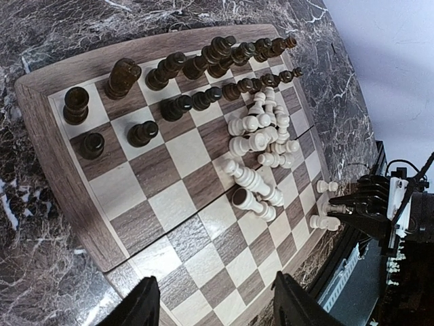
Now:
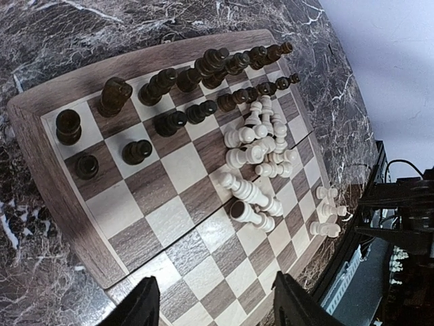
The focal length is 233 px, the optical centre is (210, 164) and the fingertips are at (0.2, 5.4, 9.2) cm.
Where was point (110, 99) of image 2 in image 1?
[118, 80]
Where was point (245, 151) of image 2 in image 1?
[248, 139]
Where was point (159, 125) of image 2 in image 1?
[165, 109]
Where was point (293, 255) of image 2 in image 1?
[293, 247]
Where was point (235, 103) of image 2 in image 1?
[240, 92]
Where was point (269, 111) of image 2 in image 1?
[272, 102]
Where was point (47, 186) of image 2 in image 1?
[51, 164]
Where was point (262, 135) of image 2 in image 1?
[265, 124]
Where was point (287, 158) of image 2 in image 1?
[289, 149]
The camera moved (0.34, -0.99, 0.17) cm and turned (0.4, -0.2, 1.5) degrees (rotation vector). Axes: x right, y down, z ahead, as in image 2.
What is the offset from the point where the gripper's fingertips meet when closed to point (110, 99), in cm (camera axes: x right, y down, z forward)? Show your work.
Match in image 1: (118, 80)
Lens distortion: too large to triangulate
Depth ≈ 12.3 cm
Right of the camera ≈ -5.8 cm
Down from the camera ≈ -3.7 cm
From the fingertips = (right, down, depth) - fingertips = (-5.8, -3.7, 12.3) - (0.2, 5.4, 9.2) = (-6.0, -9.1, 3.1) cm
Between the fingers? no
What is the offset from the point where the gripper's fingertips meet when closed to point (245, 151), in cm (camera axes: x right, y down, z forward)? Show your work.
Match in image 1: (248, 139)
Lens distortion: too large to triangulate
Depth ≈ 19.5 cm
Right of the camera = (x - centre x) × depth / focal length = (245 - 210) × 19.5 / 233 = 2.9 cm
Down from the camera = (y - centre y) × depth / focal length = (151 - 164) × 19.5 / 233 = -1.1 cm
From the fingertips = (right, down, depth) - fingertips = (2.9, -1.1, 19.5) - (0.2, 5.4, 9.2) = (2.7, -6.5, 10.3) cm
Between the fingers? no
